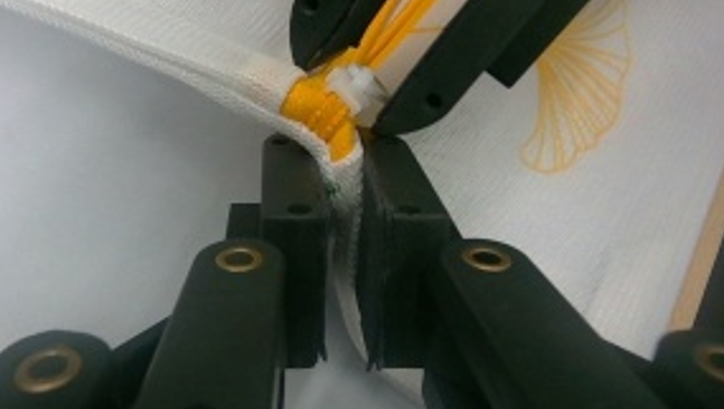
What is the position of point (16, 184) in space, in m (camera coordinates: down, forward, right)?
(-0.004, 0.106, -0.072)

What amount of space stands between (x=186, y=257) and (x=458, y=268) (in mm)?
64

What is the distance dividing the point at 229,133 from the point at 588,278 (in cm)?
8.7

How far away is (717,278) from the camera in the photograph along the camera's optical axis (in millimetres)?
154

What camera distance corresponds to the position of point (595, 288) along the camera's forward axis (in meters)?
0.131

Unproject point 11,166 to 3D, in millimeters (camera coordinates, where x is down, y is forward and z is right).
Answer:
(-8, 108, -74)

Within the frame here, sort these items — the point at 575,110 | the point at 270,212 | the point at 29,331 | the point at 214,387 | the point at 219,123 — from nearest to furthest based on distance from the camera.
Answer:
the point at 214,387
the point at 270,212
the point at 29,331
the point at 219,123
the point at 575,110

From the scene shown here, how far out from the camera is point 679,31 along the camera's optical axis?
0.169 metres

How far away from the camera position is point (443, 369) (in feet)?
0.228

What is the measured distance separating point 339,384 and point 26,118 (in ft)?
0.286

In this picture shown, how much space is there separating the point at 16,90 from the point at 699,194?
6.72 inches

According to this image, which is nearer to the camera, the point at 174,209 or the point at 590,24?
the point at 174,209

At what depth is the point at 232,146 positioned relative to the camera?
121 mm

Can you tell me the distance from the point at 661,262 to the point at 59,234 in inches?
5.45

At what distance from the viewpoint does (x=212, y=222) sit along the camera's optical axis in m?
0.113

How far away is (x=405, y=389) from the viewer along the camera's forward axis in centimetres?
10.6

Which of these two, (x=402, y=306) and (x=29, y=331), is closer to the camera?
(x=402, y=306)

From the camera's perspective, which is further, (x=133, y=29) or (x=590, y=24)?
(x=590, y=24)

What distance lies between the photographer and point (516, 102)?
0.144 meters

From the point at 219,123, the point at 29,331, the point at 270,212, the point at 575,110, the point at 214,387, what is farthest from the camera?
the point at 575,110

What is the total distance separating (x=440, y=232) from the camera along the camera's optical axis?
69mm

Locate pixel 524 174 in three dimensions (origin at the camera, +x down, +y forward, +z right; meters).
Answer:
(-0.007, 0.138, 0.039)

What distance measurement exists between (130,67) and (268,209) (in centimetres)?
7.7
